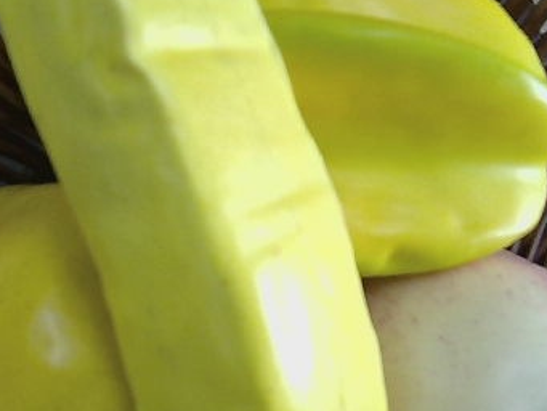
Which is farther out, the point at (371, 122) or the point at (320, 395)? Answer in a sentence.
The point at (371, 122) is deeper.
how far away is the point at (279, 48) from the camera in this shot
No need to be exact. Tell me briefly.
Looks like 13 centimeters.
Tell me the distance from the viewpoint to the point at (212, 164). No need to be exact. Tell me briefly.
10 centimeters from the camera.
